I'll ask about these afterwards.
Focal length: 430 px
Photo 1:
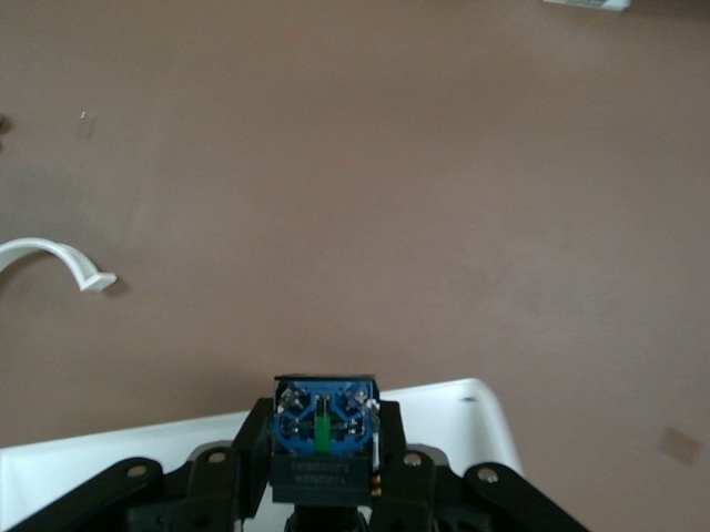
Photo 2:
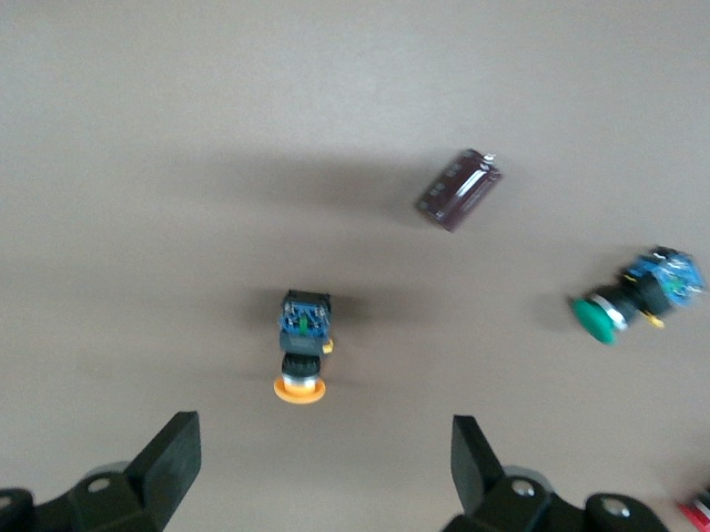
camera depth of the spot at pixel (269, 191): 307 mm
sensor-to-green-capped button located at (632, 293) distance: 304 mm
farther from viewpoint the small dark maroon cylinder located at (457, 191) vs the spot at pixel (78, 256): The spot at pixel (78, 256)
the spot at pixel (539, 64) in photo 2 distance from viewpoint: 280 mm
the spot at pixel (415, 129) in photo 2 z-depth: 293 mm
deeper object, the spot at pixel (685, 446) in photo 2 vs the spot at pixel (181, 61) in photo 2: The spot at pixel (685, 446) in photo 2
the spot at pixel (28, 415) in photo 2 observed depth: 364 mm
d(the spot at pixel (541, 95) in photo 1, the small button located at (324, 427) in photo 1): 439 mm
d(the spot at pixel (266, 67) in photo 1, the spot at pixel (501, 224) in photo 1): 318 mm
